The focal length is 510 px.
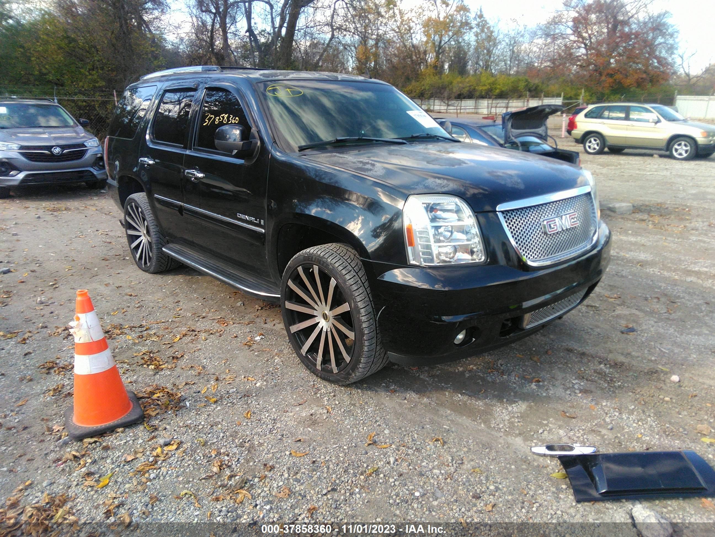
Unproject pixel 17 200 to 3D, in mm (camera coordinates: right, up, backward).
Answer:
(-6799, 1353, -10273)

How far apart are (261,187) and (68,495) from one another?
6.97 feet

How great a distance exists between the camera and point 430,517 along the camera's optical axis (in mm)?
2326

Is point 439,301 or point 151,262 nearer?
point 439,301

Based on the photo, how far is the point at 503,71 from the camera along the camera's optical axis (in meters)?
58.6

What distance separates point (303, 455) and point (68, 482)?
1171mm

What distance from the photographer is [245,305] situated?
4855mm

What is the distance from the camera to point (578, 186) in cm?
333

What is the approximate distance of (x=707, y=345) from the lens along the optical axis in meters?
3.85

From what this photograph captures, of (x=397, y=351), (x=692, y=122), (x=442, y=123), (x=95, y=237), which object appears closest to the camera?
(x=397, y=351)

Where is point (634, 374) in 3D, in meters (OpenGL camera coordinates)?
(1.86, -0.71, -3.45)

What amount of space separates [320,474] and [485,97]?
49.7 meters

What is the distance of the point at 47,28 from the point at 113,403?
18.4m

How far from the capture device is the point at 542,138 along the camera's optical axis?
32.2ft

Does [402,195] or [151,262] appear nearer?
[402,195]

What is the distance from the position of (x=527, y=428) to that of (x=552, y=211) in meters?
1.27

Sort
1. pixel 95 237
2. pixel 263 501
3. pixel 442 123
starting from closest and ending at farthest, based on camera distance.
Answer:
pixel 263 501
pixel 442 123
pixel 95 237

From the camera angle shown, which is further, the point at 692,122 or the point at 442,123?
the point at 692,122

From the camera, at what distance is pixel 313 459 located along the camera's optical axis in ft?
8.91

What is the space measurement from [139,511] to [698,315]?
4.48 meters

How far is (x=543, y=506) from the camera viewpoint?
7.73 feet

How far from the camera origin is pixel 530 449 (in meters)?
2.74

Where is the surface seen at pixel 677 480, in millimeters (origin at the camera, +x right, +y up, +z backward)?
(1508, -999, -2422)
